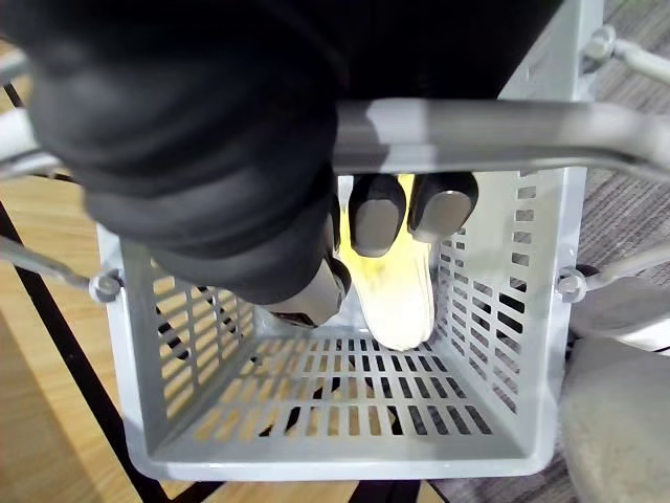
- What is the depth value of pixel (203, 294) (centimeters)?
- 24.0 centimeters
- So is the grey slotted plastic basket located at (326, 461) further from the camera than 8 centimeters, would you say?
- Yes
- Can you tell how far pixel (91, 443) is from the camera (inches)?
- 10.7 inches
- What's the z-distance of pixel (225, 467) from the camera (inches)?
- 7.7 inches
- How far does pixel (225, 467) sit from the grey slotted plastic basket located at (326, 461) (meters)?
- 0.062 meters
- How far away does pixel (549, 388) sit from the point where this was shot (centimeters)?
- 18.3 centimeters
